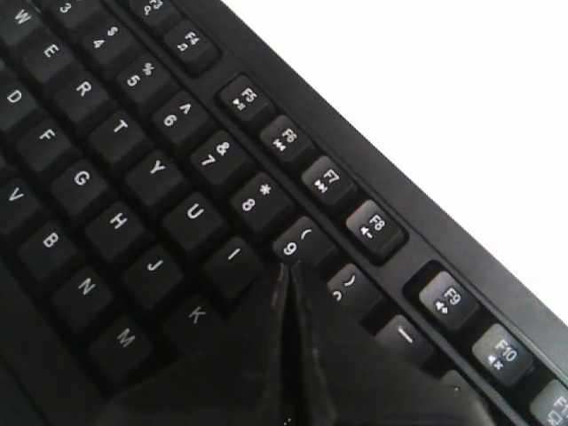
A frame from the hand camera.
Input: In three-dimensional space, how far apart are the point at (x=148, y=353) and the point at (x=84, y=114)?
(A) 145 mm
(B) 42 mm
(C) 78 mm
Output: (C)
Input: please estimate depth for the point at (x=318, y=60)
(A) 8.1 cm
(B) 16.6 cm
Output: (B)
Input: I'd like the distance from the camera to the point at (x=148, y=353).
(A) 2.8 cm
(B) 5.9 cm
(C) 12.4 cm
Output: (C)
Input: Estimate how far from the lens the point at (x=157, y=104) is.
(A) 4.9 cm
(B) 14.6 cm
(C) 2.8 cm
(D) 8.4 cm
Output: (B)
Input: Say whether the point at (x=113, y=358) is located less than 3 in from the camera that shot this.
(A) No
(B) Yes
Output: (A)
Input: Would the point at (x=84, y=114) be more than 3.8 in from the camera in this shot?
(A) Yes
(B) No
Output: (A)
